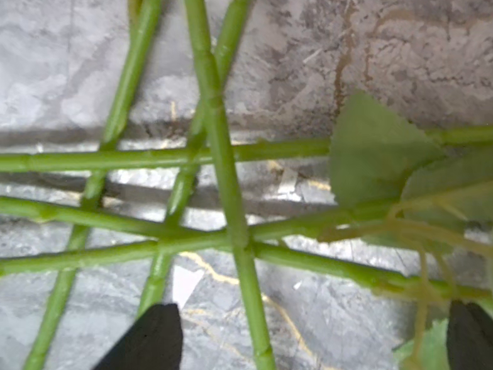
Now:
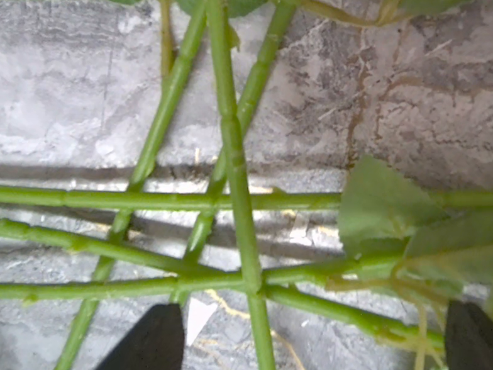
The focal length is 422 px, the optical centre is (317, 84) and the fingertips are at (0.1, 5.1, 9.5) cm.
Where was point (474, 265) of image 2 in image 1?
[476, 202]
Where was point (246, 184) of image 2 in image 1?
[227, 133]
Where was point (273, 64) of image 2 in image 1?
[252, 3]
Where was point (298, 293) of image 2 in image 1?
[289, 250]
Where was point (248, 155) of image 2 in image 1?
[229, 105]
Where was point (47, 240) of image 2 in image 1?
[14, 211]
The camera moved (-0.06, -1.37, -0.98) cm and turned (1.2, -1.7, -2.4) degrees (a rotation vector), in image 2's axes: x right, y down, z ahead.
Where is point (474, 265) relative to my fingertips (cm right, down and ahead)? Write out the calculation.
Same point in image 1: (476, 202)
Lens distortion: small, but non-square pixels can throw off triangulation
Depth ~ 10.9 cm
Right of the camera ~ 4.1 cm
Down from the camera ~ 4.4 cm
From the fingertips = (right, down, depth) - fingertips = (4.1, 4.4, 10.9) - (0.1, 5.1, 9.5) = (4.0, -0.7, 1.4) cm
Between the fingers? no
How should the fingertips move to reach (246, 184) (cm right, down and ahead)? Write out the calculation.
Same point in image 1: (227, 133)
Lens distortion: small, but non-square pixels can throw off triangulation
Depth ~ 12.2 cm
Right of the camera ~ -2.1 cm
Down from the camera ~ 2.7 cm
From the fingertips = (right, down, depth) - fingertips = (-2.1, 2.7, 12.2) - (0.1, 5.1, 9.5) = (-2.2, -2.4, 2.7) cm
Between the fingers? no
